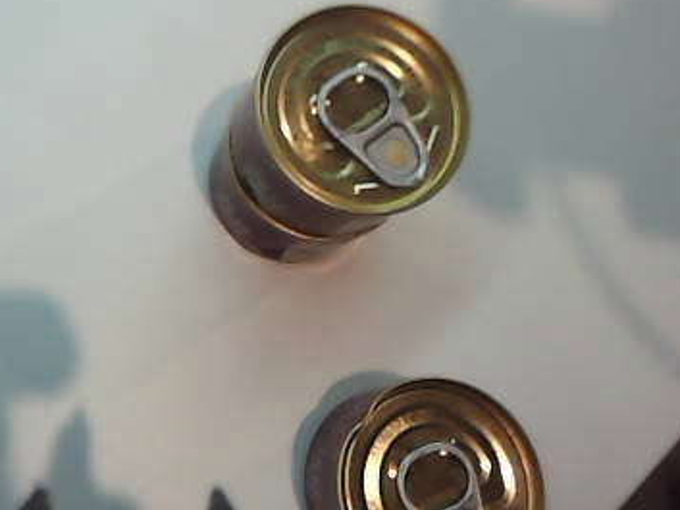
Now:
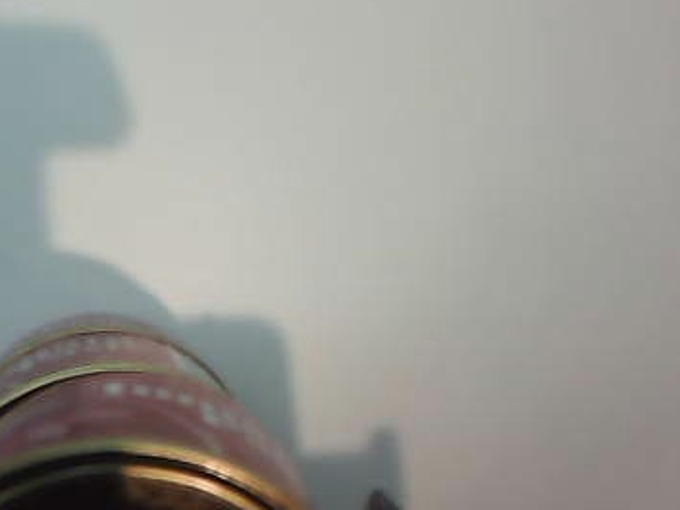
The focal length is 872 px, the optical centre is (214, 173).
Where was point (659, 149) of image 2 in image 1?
[673, 81]
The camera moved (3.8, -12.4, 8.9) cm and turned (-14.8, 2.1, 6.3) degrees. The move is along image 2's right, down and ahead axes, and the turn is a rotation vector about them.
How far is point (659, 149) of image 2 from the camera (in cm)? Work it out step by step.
In image 1: (673, 81)
Lens distortion: small
Corrected for the turn = (673, 81) rotated by (14.8, -2.1, -6.3) degrees = (637, -207)
Parallax in y = -207 - 149 = -356 px
Pixels from centre = -207 - 173 = -380 px
Depth = (focal length * move down - pixels from centre * move ahead) / parallax = (872 * (-12.4) - (-380) * 8.9) / (-356) = (-10812.8 - (-3382)) / (-356) = -7430.8 / (-356) = 20.9 cm
